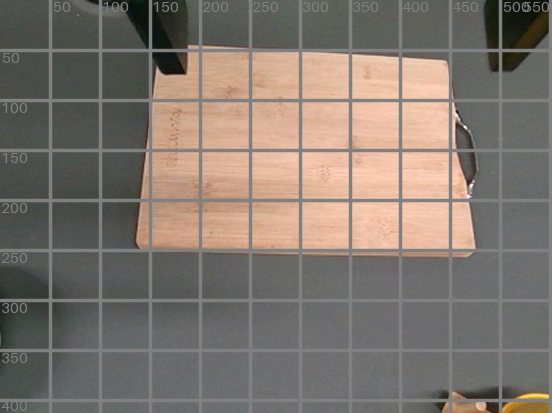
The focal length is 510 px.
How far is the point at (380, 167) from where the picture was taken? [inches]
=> 21.0 inches
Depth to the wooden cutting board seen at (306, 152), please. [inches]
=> 21.1 inches
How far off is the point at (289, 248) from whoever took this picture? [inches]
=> 19.4 inches
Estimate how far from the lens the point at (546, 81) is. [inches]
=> 23.9 inches
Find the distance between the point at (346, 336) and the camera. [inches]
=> 18.5 inches
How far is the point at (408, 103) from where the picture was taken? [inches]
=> 22.4 inches
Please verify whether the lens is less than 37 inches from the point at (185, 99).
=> Yes
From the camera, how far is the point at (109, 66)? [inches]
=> 22.9 inches
